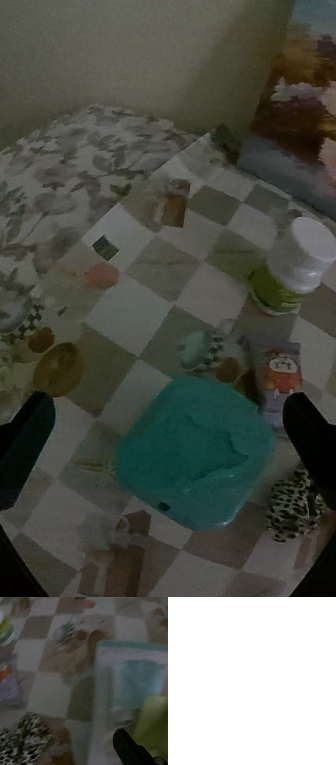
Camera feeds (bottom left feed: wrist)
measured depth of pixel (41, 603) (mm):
297
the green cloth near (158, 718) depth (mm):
145
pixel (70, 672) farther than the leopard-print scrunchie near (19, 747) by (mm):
67
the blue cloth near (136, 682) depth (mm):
171
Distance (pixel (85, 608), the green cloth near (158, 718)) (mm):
241
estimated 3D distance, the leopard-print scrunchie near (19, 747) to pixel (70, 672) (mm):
129
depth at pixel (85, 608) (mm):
276
